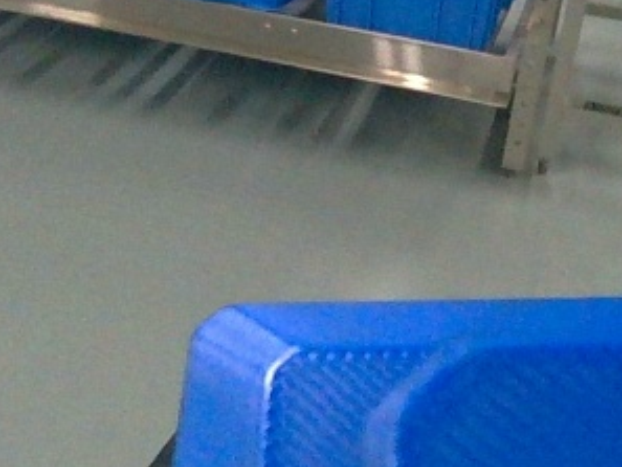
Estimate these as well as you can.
| point [499, 174] / point [566, 65] distance (metres) | 0.3 |
| lens-to-point [499, 174] distance (metres) | 1.9 |
| point [476, 5] vs point [572, 465] closest | point [572, 465] |
| distance camera to point [344, 1] (metres) | 1.6 |
| spatial distance point [520, 65] to point [476, 5] (metres) | 0.2 |
